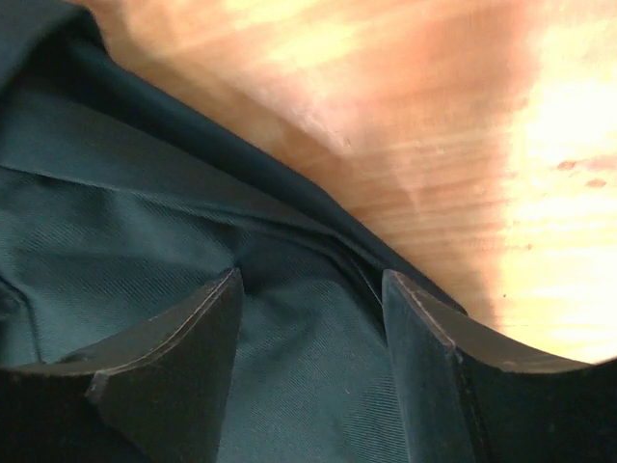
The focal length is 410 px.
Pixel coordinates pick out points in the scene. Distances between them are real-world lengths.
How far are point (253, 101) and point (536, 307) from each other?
0.14m

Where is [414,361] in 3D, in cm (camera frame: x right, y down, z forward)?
(2.7, 3.3, 10.6)

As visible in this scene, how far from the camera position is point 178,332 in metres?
0.09

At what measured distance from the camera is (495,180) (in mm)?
146

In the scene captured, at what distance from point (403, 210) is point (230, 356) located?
85mm

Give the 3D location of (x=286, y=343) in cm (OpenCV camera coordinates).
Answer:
(-0.9, 4.8, 17.8)

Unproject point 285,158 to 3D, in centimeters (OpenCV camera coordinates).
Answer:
(-0.9, -3.0, 17.0)

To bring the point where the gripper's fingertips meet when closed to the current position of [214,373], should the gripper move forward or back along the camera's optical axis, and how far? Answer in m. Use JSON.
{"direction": "back", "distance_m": 0.041}

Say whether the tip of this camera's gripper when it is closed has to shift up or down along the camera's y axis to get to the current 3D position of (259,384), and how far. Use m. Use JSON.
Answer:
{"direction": "down", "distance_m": 0.051}

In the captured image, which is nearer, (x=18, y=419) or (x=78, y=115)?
(x=18, y=419)

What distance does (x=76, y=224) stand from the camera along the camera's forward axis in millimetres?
166

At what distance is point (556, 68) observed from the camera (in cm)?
12.5

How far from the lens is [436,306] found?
105 millimetres

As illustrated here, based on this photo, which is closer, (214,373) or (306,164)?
(214,373)

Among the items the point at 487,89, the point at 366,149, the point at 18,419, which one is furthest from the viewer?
the point at 366,149

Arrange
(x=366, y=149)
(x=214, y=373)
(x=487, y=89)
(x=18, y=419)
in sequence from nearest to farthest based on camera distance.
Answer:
1. (x=18, y=419)
2. (x=214, y=373)
3. (x=487, y=89)
4. (x=366, y=149)

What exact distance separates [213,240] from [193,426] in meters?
0.08

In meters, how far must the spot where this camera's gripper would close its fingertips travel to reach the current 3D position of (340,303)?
0.03

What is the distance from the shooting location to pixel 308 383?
0.592 ft

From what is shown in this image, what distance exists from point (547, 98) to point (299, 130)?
0.09 metres

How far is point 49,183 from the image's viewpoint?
16.4 centimetres

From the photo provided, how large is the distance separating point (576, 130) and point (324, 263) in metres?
0.10

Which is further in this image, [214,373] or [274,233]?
[274,233]

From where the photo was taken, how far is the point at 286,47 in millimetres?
150

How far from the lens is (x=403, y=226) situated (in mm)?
166

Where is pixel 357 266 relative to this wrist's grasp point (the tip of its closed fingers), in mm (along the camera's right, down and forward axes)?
(22, -3, 13)

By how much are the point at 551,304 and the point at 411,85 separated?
0.329 feet
